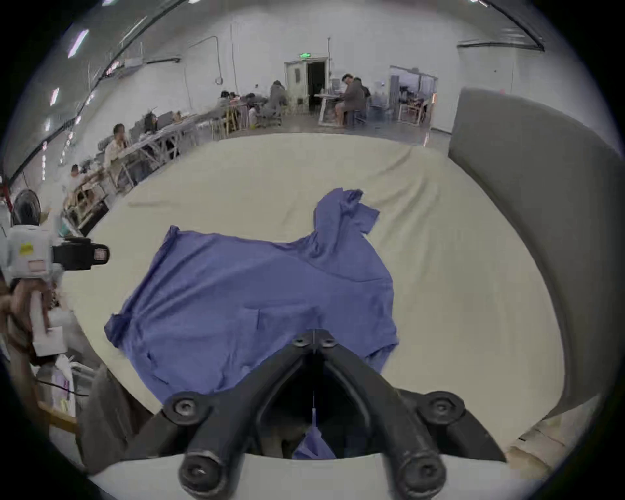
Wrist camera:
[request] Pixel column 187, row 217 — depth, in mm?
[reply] 478
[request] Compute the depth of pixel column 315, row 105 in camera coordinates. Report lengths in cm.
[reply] 544.0
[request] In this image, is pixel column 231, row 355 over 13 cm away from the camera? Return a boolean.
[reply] True
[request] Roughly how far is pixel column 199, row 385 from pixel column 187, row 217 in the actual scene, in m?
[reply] 0.467
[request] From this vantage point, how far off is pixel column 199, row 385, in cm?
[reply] 19.1
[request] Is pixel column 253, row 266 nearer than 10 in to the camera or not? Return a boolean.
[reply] False
